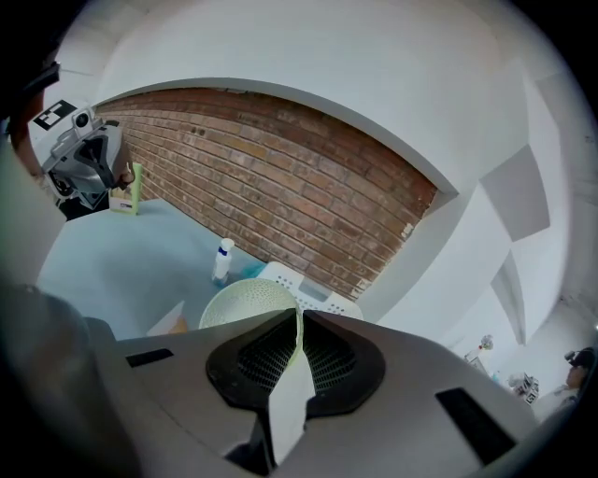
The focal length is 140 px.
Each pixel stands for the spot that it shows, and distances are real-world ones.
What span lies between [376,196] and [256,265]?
580 mm

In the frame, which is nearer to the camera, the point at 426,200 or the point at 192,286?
the point at 192,286

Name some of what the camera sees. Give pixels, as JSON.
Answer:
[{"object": "cup", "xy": [246, 300]}]

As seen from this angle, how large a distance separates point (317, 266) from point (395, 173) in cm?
50.6

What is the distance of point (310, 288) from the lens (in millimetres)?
336

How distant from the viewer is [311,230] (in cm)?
58.2

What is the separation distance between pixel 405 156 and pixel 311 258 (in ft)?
1.766

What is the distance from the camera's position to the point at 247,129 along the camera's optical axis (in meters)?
0.484

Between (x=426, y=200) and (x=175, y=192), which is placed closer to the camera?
(x=426, y=200)

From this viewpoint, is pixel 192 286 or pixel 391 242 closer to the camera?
pixel 192 286

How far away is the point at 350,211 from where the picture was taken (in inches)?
20.81

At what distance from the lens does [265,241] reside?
637 mm

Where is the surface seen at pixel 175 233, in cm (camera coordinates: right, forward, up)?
(-54.9, 51.3, 3.8)

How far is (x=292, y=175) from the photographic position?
0.522 metres

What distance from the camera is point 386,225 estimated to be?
51.7cm

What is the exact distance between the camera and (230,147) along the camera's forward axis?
1.705ft

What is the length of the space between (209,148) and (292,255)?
2.129ft

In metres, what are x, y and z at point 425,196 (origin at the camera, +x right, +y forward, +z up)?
(0.514, 0.443, 0.186)
